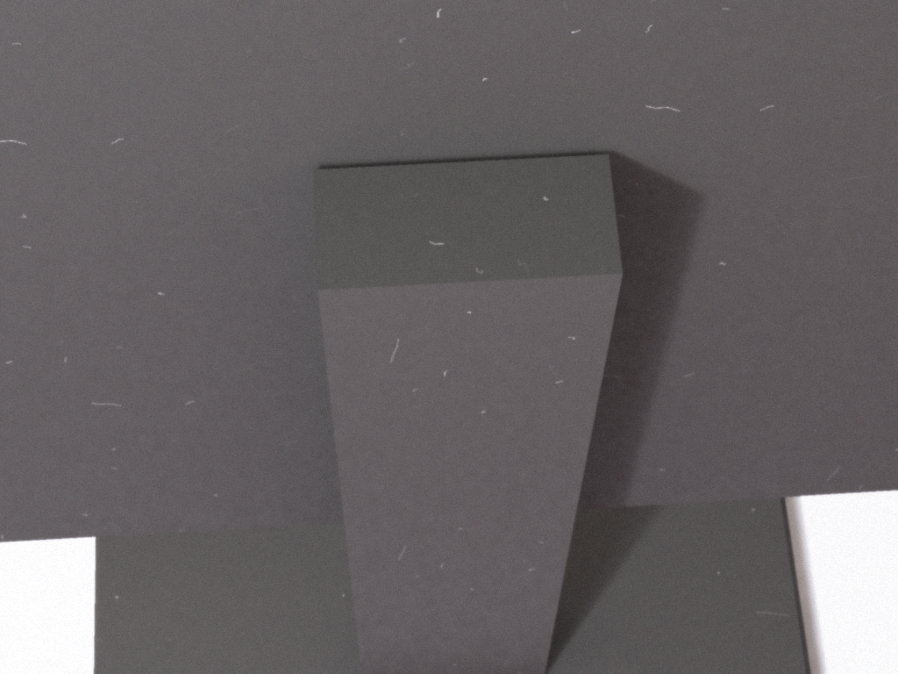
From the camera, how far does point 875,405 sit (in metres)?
0.485

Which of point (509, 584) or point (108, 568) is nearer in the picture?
point (509, 584)

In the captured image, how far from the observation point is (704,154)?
36.8cm

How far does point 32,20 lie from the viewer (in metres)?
0.315

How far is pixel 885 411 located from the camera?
48.8cm

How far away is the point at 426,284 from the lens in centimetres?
35.1

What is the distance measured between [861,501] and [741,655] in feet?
0.231

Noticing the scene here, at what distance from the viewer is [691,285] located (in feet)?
1.370

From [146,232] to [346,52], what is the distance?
0.072 meters

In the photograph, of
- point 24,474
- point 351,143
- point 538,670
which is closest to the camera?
point 351,143

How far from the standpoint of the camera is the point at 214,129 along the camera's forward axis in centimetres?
34.8

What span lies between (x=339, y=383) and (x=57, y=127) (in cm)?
7.9

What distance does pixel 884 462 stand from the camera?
20.52 inches

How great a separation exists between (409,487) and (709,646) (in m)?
0.193

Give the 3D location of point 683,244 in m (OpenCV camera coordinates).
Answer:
(0.048, -0.019, 0.400)

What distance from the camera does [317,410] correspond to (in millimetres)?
465

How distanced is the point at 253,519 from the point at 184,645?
3.48 inches

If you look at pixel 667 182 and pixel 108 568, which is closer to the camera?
pixel 667 182

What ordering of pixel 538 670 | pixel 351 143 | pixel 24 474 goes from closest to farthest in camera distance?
pixel 351 143, pixel 24 474, pixel 538 670

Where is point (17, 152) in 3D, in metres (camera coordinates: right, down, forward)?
(-0.078, -0.033, 0.351)

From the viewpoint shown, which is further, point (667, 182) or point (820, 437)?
point (820, 437)

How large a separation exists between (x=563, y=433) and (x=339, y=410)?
5.1 cm

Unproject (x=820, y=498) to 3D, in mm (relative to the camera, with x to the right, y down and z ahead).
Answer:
(121, 52, 632)
